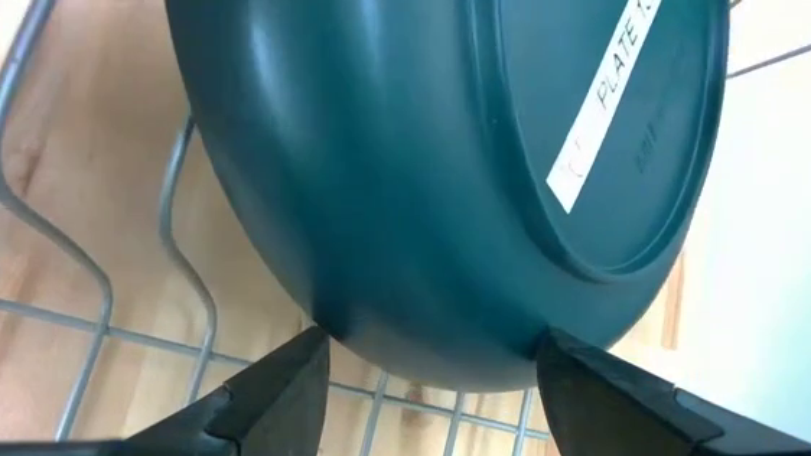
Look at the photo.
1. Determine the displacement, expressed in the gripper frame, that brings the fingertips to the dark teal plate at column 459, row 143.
right: 2 millimetres, up: 47 millimetres and back: 15 millimetres
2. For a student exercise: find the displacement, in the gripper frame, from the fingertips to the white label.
right: 37 millimetres, up: 43 millimetres and forward: 21 millimetres
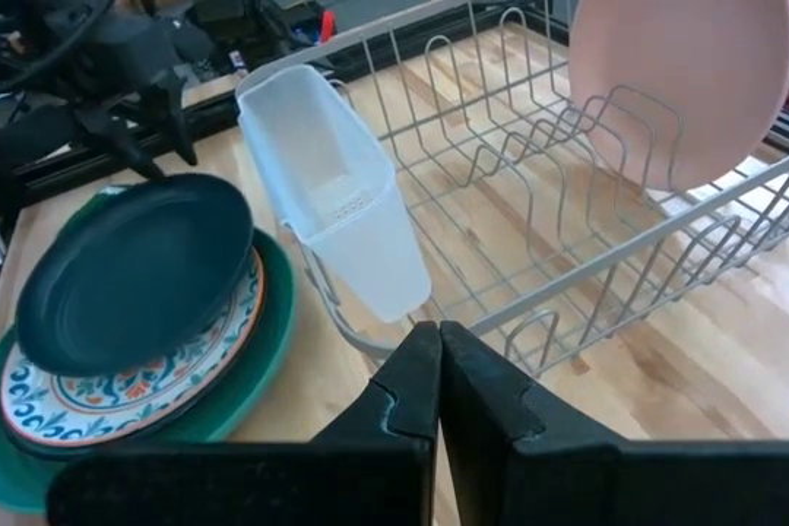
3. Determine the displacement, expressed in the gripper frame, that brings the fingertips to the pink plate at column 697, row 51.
right: 196 millimetres, up: 76 millimetres and forward: 269 millimetres
